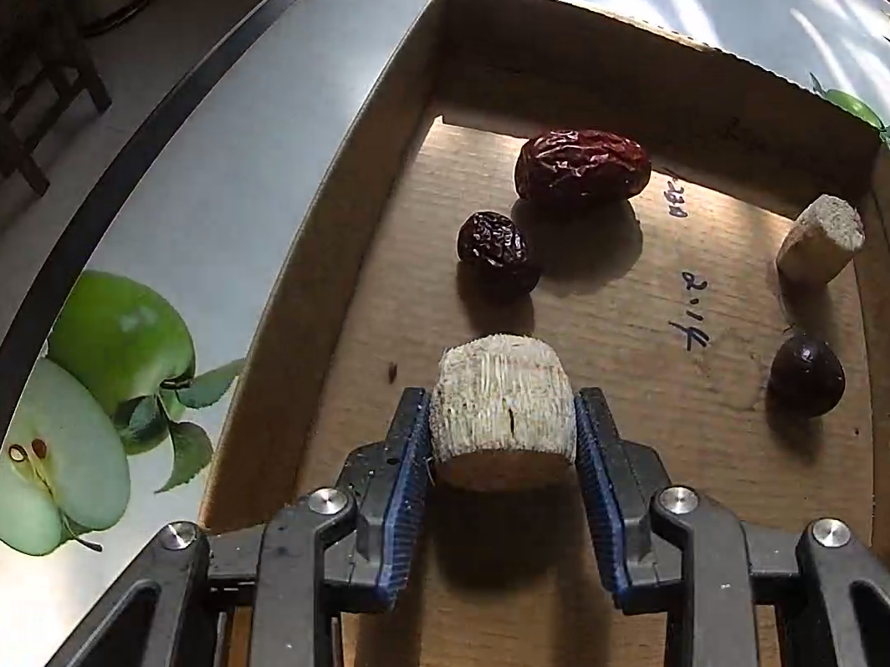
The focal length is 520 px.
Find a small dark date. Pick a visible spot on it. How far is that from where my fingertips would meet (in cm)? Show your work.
Where the fingertips would meet: pixel (502, 401), depth ≈ 13.1 cm
Small dark date: pixel (498, 244), depth ≈ 14.2 cm
Forward = object depth - fingertip depth = 14.2 - 13.1 = 1.1 cm
Right of the fingertips ≈ -0.1 cm
Down from the fingertips ≈ -4.1 cm
Distance = √(forward² + right² + down²) = √(1.1² + (-0.1)² + (-4.1)²) = 4.2 cm
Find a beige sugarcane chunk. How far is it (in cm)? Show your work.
Position in the image: (503, 411)
Edges: (430, 416), (574, 409)
Span in pixels = √((574 - 430)² + (416 - 409)²) = 144 px
Real span ≈ 3.1 cm
Distance from the camera = focal length · real span / span in pixels = 520 · 3.1 / 144 = 11.2 cm
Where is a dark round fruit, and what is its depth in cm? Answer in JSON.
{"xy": [807, 374], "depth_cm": 13.5}
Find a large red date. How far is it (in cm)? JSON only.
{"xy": [581, 167], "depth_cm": 14.8}
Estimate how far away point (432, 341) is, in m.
0.14
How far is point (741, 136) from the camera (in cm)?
19.8
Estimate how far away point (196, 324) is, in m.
0.13
